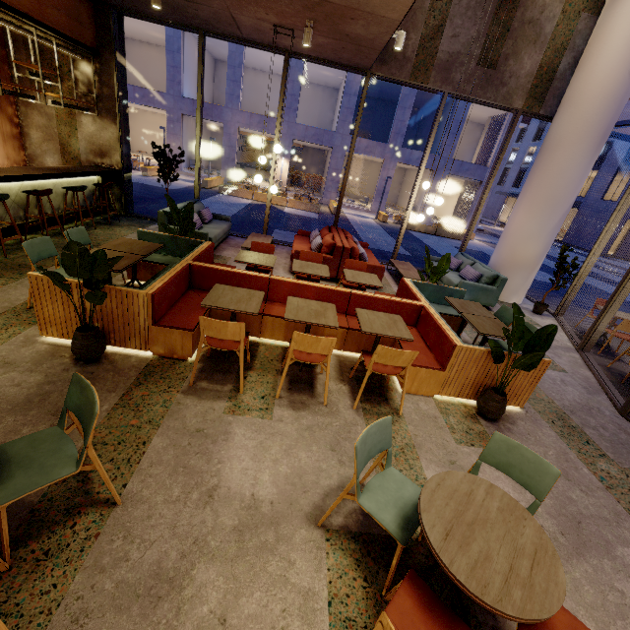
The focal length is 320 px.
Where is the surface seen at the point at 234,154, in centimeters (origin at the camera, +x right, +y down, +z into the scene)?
(-597, -1198, 2344)

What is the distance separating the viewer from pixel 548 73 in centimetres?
770

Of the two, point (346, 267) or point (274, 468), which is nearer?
point (274, 468)

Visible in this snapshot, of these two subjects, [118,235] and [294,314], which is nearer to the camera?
[294,314]

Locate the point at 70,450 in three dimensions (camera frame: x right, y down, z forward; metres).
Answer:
(-1.58, 0.88, 2.04)

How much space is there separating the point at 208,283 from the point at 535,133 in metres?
56.4

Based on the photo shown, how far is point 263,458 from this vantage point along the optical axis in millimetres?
2789

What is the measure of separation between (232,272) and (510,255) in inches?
292

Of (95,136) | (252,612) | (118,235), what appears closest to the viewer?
(252,612)

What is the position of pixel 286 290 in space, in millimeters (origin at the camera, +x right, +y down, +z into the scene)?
(-411, -354, 4617)

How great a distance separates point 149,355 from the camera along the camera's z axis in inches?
147

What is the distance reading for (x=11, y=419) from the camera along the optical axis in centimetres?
265

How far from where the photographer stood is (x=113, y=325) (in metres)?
3.58

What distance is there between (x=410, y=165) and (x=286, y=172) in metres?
9.62

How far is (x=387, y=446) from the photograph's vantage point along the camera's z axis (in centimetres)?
235

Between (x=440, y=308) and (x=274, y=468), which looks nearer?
(x=274, y=468)

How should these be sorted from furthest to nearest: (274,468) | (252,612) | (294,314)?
(294,314)
(274,468)
(252,612)

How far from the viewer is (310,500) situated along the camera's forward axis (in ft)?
8.29

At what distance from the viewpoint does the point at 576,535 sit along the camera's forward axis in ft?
8.91

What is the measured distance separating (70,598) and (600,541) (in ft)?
13.0

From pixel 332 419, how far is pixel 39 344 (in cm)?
338

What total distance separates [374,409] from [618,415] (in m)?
3.84

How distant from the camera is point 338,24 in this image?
5.51m
